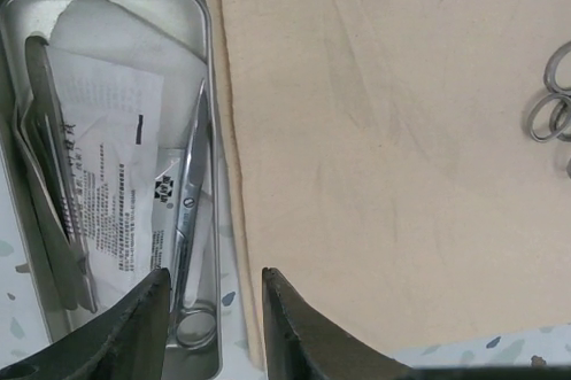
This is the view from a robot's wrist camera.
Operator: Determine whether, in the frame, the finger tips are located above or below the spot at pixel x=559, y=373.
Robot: above
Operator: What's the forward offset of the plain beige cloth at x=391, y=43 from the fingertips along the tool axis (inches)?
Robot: 4.2
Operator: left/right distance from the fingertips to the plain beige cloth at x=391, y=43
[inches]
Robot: 3.0 right
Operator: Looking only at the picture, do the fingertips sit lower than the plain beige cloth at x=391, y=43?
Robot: yes
